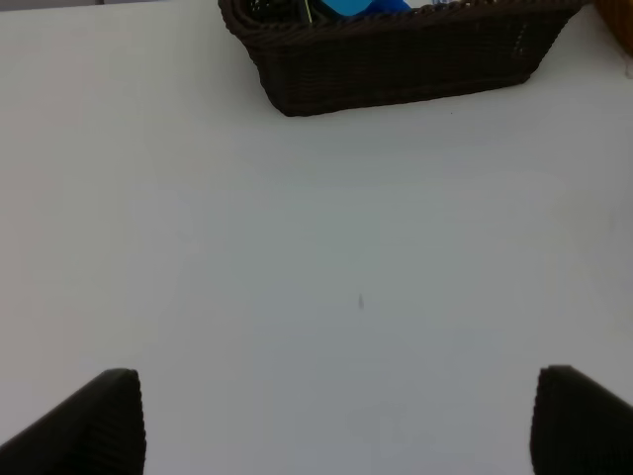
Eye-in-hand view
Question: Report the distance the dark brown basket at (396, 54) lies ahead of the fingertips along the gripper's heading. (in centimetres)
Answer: ~40.0 cm

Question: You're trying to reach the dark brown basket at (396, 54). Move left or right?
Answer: right

